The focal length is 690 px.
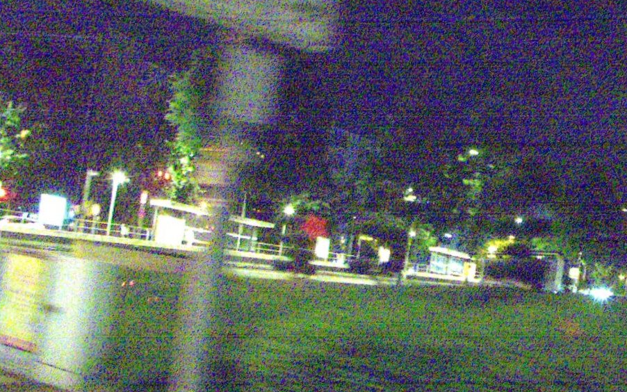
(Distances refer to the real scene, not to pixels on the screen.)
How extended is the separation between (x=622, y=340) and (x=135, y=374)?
471 centimetres

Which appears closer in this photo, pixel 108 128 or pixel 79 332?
pixel 79 332

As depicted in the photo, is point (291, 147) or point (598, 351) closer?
point (598, 351)

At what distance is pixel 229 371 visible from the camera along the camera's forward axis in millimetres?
6930

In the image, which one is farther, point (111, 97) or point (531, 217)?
point (111, 97)

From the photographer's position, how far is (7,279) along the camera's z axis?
7167mm

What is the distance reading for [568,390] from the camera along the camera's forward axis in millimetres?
4077

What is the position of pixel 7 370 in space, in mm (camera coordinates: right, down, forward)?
(-2947, 1649, 6997)

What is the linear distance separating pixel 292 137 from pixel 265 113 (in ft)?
81.2

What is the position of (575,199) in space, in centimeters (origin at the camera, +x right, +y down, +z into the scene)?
(2513, 19, 6360)

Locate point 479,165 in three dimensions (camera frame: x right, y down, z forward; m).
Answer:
(11.53, -2.03, 47.11)

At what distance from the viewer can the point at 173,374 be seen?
6856mm

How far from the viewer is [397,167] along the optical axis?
131ft

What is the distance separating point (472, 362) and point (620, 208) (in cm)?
6392

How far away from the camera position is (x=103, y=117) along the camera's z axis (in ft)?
274

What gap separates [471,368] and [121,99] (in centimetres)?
8518

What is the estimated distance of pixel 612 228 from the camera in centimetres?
6064

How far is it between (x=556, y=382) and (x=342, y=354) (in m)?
1.57

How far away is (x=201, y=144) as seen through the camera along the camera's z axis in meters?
31.0

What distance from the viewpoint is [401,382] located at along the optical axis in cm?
462

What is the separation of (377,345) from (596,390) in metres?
1.59

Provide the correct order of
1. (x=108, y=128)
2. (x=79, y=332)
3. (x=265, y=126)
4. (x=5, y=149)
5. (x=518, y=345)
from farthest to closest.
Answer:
(x=108, y=128) > (x=5, y=149) > (x=79, y=332) > (x=265, y=126) > (x=518, y=345)

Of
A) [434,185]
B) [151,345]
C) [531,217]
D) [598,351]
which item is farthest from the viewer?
[434,185]
